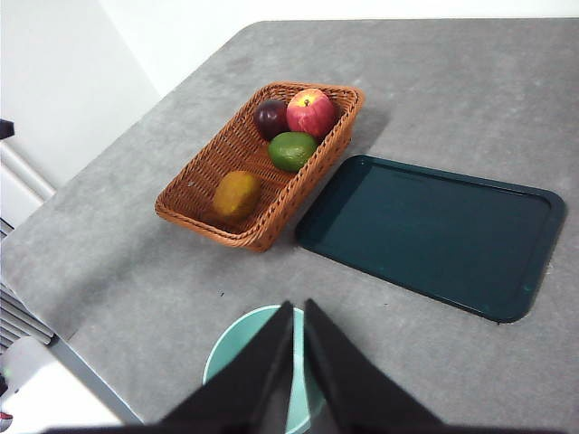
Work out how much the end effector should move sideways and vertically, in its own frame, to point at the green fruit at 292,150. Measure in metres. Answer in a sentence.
The alignment correction needed for the green fruit at 292,150 in the gripper's frame is 0.006 metres left and 0.042 metres down.
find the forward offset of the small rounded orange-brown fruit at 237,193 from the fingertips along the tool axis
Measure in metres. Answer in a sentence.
In the gripper's forward direction, the gap from the tips to the small rounded orange-brown fruit at 237,193 measures 0.397 metres.
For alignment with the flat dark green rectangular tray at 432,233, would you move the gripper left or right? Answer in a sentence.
To center on the flat dark green rectangular tray at 432,233, the arm must translate right.
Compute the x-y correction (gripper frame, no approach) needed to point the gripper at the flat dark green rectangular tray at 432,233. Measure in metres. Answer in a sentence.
To center the flat dark green rectangular tray at 432,233 on the tool axis, the gripper moves 0.150 metres right and 0.110 metres down.
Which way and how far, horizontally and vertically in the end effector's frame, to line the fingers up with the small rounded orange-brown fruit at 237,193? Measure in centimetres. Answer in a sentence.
To line the gripper up with the small rounded orange-brown fruit at 237,193 in its own frame, it should move 7.7 centimetres left and 9.2 centimetres down.
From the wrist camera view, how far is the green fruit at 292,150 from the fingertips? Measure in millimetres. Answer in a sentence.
Right now, the green fruit at 292,150 is 432 millimetres from the gripper tips.
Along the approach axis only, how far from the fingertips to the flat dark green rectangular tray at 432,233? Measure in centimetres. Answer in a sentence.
In the gripper's forward direction, the gap from the tips to the flat dark green rectangular tray at 432,233 measures 31.0 centimetres.
